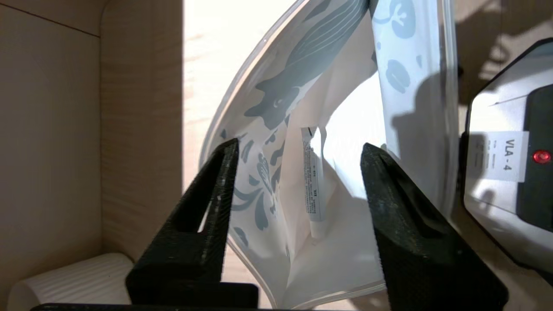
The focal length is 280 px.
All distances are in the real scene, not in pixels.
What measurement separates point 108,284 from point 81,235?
0.292 feet

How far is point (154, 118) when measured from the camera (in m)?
0.313

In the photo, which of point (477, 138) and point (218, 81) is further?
point (477, 138)

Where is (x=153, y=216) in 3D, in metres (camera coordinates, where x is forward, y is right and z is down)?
(0.316, -0.139, 0.069)

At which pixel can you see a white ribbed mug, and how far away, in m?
(72, 276), 0.281 m

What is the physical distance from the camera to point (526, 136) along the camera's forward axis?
550 millimetres

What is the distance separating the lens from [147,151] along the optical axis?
0.320 m

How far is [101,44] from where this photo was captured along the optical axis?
356 mm

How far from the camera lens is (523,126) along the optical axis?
55.2cm

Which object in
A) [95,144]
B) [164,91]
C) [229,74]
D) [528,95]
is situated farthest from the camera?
[528,95]

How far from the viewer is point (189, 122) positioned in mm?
287

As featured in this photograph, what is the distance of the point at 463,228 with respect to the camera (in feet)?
2.678

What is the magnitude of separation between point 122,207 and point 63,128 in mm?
113

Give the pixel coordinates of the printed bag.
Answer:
(277, 98)

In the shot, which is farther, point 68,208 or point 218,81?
point 68,208

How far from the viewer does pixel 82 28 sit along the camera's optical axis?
342mm

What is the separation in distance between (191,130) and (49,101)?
17.6 centimetres

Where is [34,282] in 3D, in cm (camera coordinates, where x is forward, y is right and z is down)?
(26.1, -22.7, 11.9)

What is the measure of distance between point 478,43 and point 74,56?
0.952m
